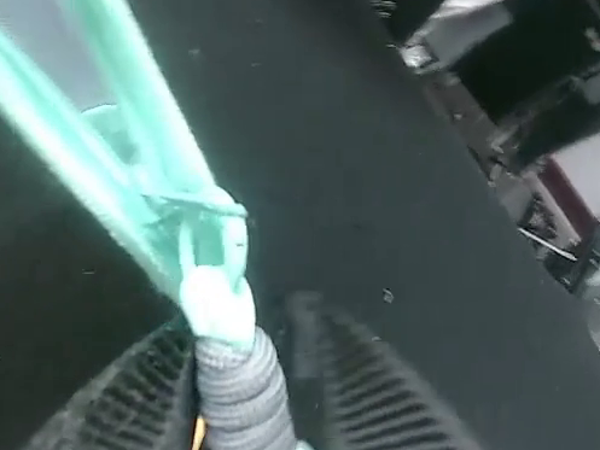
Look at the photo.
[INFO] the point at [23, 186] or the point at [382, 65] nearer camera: the point at [23, 186]
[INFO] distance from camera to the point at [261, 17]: 16 in
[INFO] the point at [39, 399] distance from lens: 10 in
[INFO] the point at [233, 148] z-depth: 14 in
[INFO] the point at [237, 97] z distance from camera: 15 in
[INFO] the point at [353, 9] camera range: 18 in
